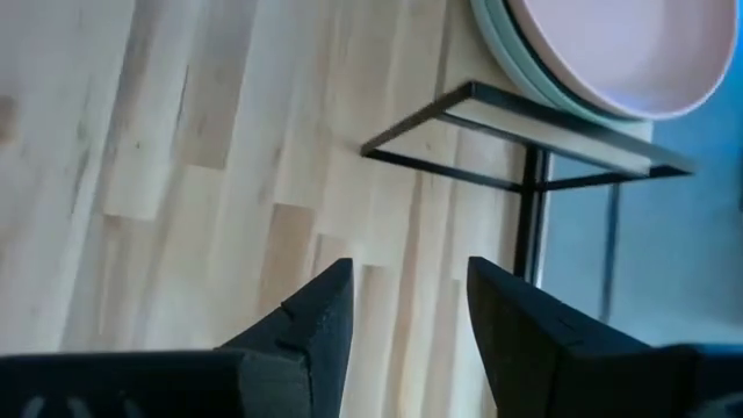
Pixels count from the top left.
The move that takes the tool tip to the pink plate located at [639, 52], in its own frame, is 16.5cm right, 6.6cm up and 17.8cm forward.
